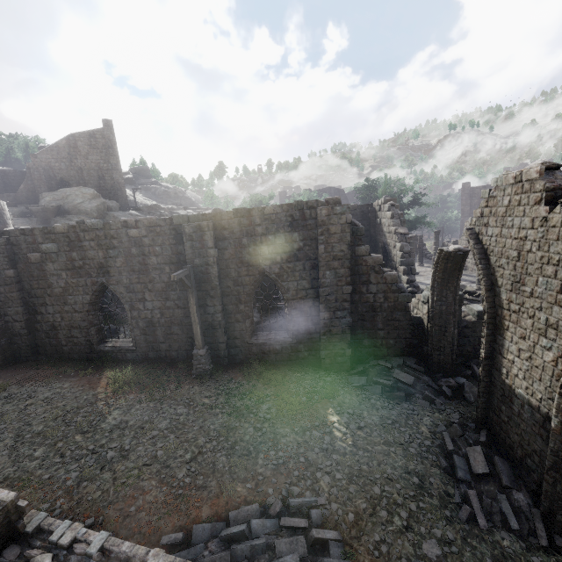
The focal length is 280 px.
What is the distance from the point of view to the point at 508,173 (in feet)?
22.2

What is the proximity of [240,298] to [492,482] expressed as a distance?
9918mm

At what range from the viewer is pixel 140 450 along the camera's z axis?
8211 mm

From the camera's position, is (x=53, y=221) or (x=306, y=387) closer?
(x=306, y=387)

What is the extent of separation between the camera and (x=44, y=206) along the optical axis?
33.6m

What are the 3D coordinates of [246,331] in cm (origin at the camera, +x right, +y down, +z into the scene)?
(-158, 231, 1283)

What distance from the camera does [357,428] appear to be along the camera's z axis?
29.6ft

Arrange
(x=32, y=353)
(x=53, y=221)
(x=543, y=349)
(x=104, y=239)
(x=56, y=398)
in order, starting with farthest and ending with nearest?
(x=53, y=221) → (x=32, y=353) → (x=104, y=239) → (x=56, y=398) → (x=543, y=349)

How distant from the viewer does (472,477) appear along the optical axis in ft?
23.5

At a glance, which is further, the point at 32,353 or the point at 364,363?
the point at 32,353

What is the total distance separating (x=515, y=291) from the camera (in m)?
6.80

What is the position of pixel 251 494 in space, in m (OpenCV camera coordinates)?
(-0.73, 5.31, 6.97)

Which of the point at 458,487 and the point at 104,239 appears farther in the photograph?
the point at 104,239

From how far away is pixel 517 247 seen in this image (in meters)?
6.62

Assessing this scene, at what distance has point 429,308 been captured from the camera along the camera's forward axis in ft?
37.1

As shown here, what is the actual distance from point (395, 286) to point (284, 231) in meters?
5.23

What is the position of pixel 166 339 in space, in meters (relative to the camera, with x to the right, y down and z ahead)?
(-5.39, 2.75, 13.22)

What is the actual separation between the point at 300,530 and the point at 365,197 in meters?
42.0

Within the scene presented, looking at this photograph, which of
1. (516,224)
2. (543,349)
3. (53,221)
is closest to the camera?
(543,349)

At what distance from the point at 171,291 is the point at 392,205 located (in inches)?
540

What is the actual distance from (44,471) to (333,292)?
10.6 m

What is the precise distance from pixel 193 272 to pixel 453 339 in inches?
432

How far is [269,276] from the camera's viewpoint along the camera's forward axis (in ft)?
39.9
